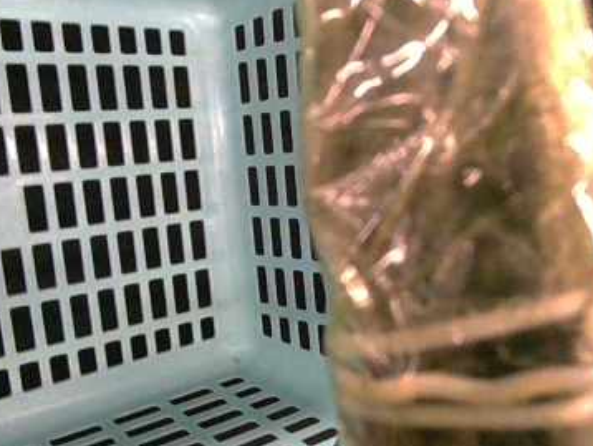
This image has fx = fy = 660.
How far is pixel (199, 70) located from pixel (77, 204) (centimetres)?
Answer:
9.3 cm
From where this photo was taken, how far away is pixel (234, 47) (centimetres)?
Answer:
34.1 cm
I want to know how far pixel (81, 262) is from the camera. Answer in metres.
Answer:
0.328 m
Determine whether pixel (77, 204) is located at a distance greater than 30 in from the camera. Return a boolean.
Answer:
False
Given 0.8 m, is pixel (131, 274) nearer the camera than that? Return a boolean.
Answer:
True
